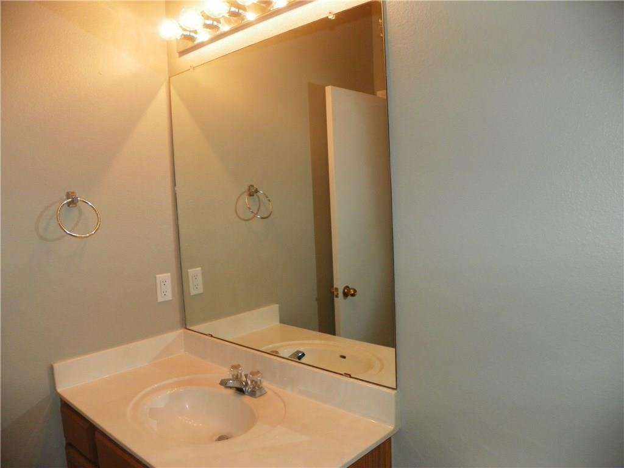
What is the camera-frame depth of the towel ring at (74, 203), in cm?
170.0
